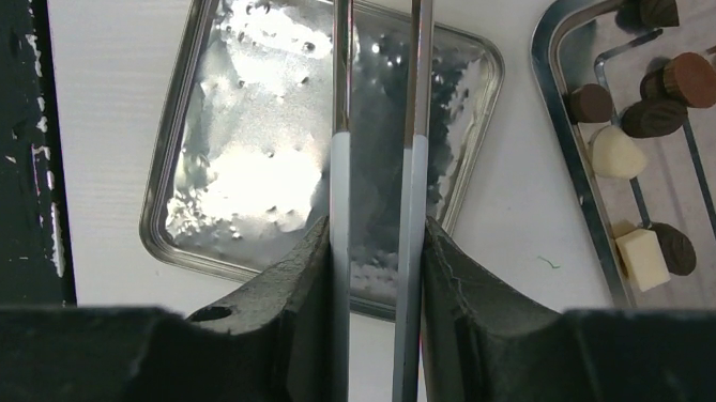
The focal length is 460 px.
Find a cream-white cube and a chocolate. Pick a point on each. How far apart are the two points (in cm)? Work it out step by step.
Cream-white cube: at (638, 245), depth ≈ 29.1 cm
Chocolate: at (653, 118), depth ≈ 28.0 cm
Gap in the image plane ≈ 7.9 cm
Depth gap = 29.1 − 28.0 = 1.1 cm
Total distance = √(gap in the image plane² + depth gap²) = √(7.9² + 1.1²) = 8.0 cm
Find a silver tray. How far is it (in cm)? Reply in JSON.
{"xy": [238, 184], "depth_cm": 28.5}
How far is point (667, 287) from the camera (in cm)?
31.2
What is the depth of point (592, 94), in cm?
27.6
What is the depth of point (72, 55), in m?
0.271
